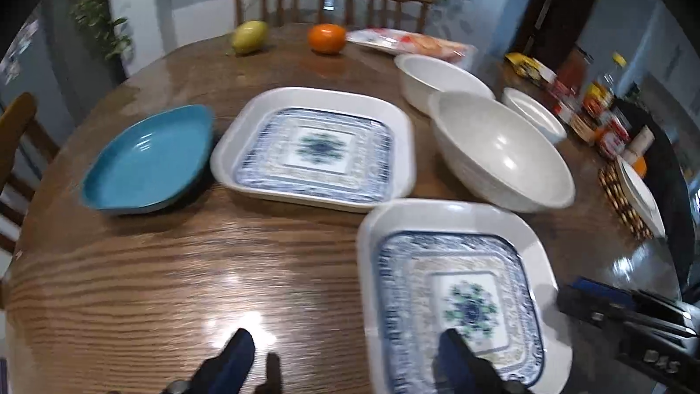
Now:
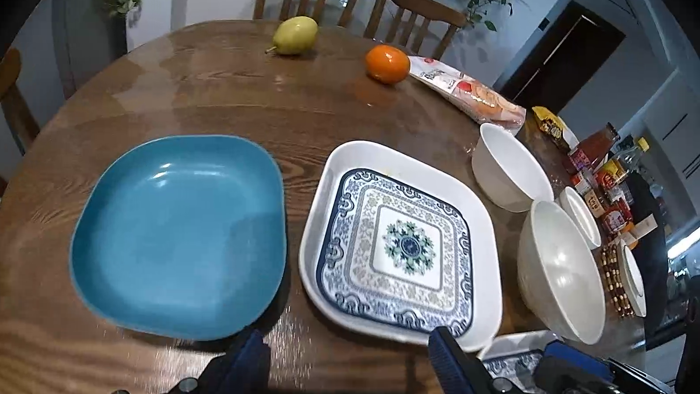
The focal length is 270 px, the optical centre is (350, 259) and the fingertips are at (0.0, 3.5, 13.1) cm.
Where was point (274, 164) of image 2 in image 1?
[212, 114]
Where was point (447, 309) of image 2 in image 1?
[353, 187]
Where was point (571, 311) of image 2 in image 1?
[525, 186]
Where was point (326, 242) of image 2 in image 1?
[245, 153]
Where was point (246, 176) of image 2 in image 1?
[196, 127]
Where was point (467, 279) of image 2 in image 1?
[383, 166]
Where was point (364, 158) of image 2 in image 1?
[283, 100]
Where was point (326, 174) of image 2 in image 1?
[247, 112]
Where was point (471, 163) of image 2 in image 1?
[400, 88]
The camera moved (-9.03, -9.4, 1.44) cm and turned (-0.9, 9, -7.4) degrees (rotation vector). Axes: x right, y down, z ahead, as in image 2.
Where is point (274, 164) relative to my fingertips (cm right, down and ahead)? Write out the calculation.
Match in image 1: (212, 114)
Lens distortion: too large to triangulate
Depth by eye ≈ 15.3 cm
Right of the camera ≈ -4.6 cm
Down from the camera ≈ -5.8 cm
From the fingertips = (right, down, depth) − fingertips = (-4.6, -5.8, 15.3) − (0.0, 3.5, 13.1) = (-4.6, -9.3, 2.2) cm
Is that point where the fingertips would close? no
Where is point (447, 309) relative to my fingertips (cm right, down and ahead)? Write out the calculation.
Match in image 1: (353, 187)
Lens distortion: small
Corrected for the turn = (353, 187) rotated by (0.9, -9, 7.4) degrees = (320, 180)
Parallax in y = 180 − 309 = -129 px
Pixels from centre = 180 − 259 = -79 px
Depth = (focal length × move down − pixels from centre × move ahead) ÷ parallax = (270 × (-9.4) − (-79) × 1.44) ÷ (-129) = (-2538 − (-113.76)) ÷ (-129) = -2424.24 ÷ (-129) = 18.8 cm
Right of the camera ≈ 7.2 cm
Down from the camera ≈ 3.7 cm
From the fingertips = (right, down, depth) − fingertips = (7.2, 3.7, 18.8) − (0.0, 3.5, 13.1) = (7.2, 0.2, 5.7) cm
Is that point where the fingertips would close? no
